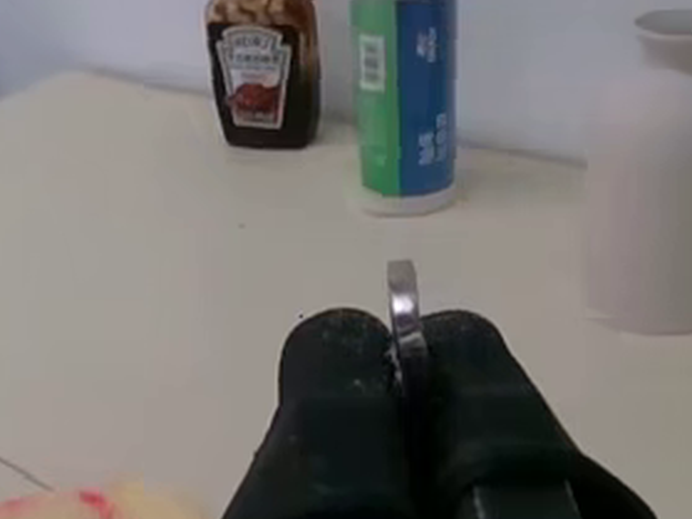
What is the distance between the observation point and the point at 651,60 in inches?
16.82

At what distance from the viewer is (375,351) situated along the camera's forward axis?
90 millimetres

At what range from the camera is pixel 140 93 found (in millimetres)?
791

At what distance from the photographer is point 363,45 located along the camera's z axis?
1.774ft

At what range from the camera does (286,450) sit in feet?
0.24

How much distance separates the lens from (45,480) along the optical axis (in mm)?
389

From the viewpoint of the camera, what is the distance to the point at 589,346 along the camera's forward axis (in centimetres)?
45.8

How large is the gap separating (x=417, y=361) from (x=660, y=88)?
1.209 feet

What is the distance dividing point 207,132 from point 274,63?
0.305 ft

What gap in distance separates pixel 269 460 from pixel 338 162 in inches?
23.06

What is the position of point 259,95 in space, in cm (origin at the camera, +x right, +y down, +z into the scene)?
(-5.9, -10.9, 66.0)

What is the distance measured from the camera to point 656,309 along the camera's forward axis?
46.1cm

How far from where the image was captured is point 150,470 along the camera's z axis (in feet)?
1.29

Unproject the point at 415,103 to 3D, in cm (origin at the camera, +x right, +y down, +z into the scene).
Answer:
(3.8, -8.6, 54.7)

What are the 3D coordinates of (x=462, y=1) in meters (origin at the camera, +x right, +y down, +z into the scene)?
(0.073, -0.164, 0.632)
